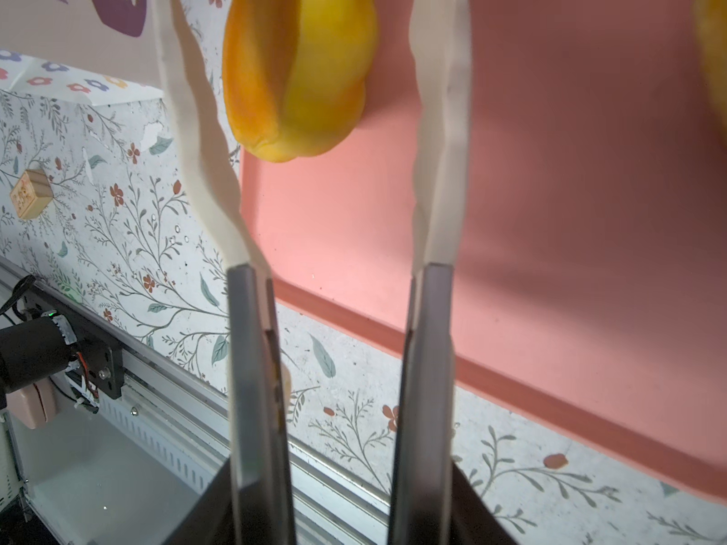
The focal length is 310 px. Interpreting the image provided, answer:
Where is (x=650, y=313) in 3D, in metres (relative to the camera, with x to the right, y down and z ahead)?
(0.111, 0.015, 0.128)

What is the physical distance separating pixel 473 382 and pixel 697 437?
0.082 metres

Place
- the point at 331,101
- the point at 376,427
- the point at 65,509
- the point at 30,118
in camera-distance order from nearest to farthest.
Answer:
the point at 331,101 < the point at 376,427 < the point at 30,118 < the point at 65,509

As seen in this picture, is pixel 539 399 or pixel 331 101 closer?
pixel 331 101

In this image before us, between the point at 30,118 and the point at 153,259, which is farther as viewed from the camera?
the point at 30,118

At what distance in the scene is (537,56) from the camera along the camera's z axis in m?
0.122

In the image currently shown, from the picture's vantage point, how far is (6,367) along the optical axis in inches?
10.69

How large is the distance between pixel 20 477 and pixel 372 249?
0.944 metres

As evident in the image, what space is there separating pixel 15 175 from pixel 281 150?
0.427 meters

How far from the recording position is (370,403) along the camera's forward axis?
0.195 meters

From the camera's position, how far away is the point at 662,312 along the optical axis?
0.415ft

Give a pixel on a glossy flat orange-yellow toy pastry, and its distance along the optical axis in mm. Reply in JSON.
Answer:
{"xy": [299, 80], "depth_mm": 99}

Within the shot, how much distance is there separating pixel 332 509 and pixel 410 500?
0.220 metres

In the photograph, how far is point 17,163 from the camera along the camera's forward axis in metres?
0.311

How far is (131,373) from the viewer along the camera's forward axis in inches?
12.38

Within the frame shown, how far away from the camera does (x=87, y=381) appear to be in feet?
1.068

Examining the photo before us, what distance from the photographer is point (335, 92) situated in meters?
0.107

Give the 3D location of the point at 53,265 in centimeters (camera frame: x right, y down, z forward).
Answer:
(-36.6, -0.7, 33.0)
